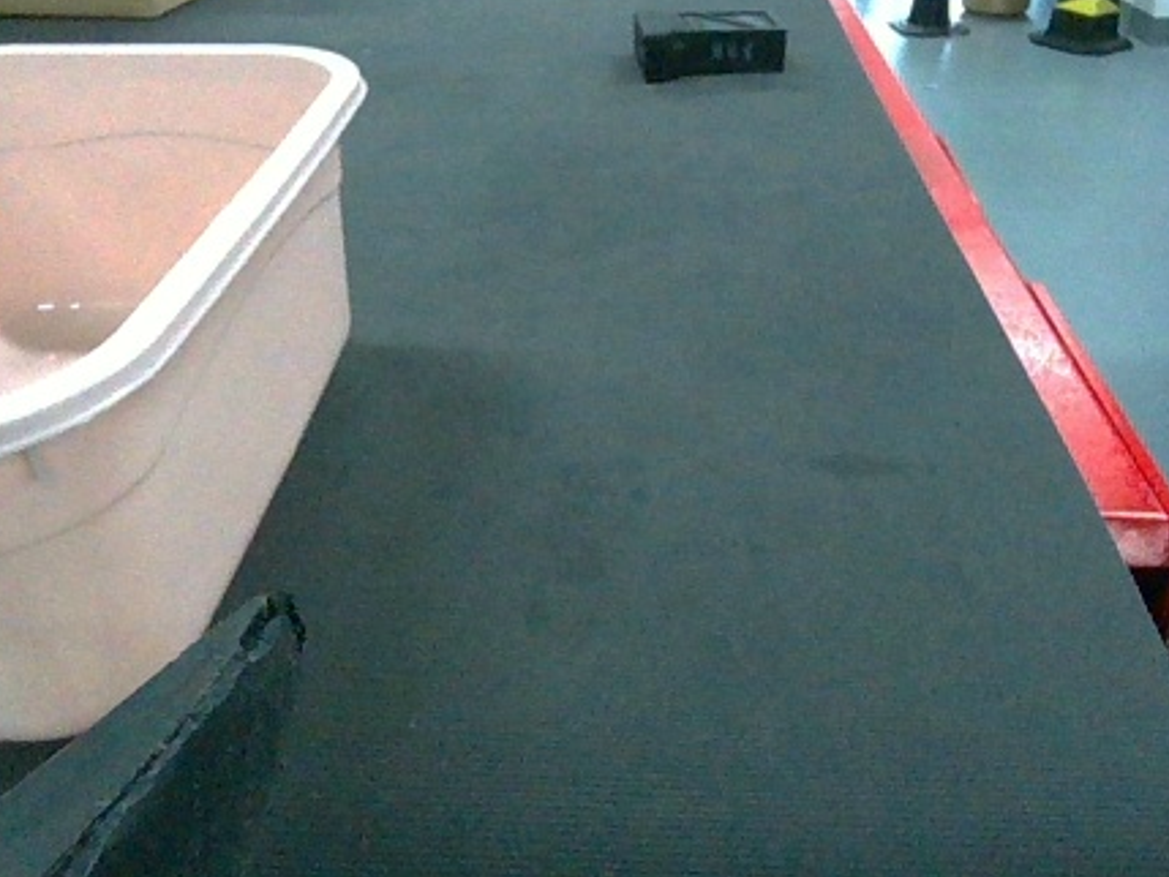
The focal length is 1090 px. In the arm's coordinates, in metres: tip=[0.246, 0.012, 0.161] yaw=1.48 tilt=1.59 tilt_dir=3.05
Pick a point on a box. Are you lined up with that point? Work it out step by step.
Box: at (44, 385)
Where the gripper would land, going straight down: below the image
Gap right in the image ~ -0.154 m
Gap up in the image ~ 0.152 m
Image right, in the arm's axes = (cos(yaw), sin(yaw)) = (cos(1.48), sin(1.48)) = (0.091, 0.996)
Image up, in the arm's axes = (-sin(yaw), cos(yaw)) = (-0.996, 0.091)
Move = gap right * image right + gap up * image up = -0.154 * (0.091, 0.996) + 0.152 * (-0.996, 0.091) = (-0.165, -0.140) m
New position = tip + move = (0.246, 0.012) + (-0.165, -0.140) = (0.081, -0.128) m
Distance to move = sqrt((-0.165)**2 + (-0.140)**2) = 0.216 m
Lined up (within 0.02 m)? 0.216 >= 0.02, so no
